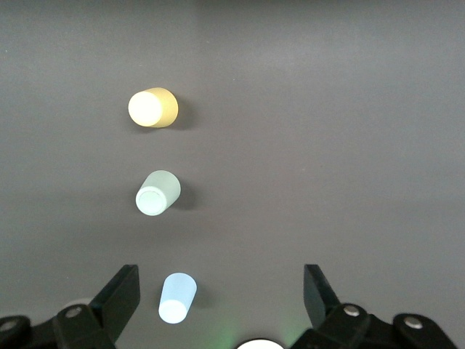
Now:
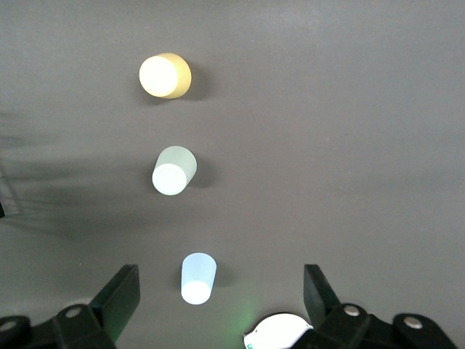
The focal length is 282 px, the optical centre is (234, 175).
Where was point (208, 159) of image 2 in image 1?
[192, 183]
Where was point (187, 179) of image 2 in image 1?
[170, 202]
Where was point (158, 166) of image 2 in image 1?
[142, 188]
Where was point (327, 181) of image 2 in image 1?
[304, 209]
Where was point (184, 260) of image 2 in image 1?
[165, 279]
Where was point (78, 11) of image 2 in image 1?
[82, 50]
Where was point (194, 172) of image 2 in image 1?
[178, 195]
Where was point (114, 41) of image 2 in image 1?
[111, 75]
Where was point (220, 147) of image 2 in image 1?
[203, 173]
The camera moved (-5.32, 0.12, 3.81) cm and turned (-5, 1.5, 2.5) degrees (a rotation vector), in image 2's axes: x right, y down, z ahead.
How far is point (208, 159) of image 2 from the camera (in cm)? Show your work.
In image 1: (192, 183)
Lens distortion: small
Corrected for the turn = (192, 183) rotated by (5, -1.5, -2.5) degrees = (184, 160)
Shift in x = 184 − 208 = -24 px
Pixels from centre = 184 − 234 = -50 px
Depth = (focal length × move right − pixels from centre × move ahead) / shift = (282 × (-5.32) − (-50) × 3.81) / (-24) = (-1500.24 − (-190.5)) / (-24) = -1309.74 / (-24) = 54.6 cm
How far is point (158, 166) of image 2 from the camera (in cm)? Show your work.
In image 1: (142, 188)
Lens distortion: small
Corrected for the turn = (142, 188) rotated by (5, -1.5, -2.5) degrees = (134, 168)
Shift in x = 134 − 158 = -24 px
Pixels from centre = 134 − 234 = -100 px
Depth = (focal length × move right − pixels from centre × move ahead) / shift = (282 × (-5.32) − (-100) × 3.81) / (-24) = (-1500.24 − (-381)) / (-24) = -1119.24 / (-24) = 46.6 cm
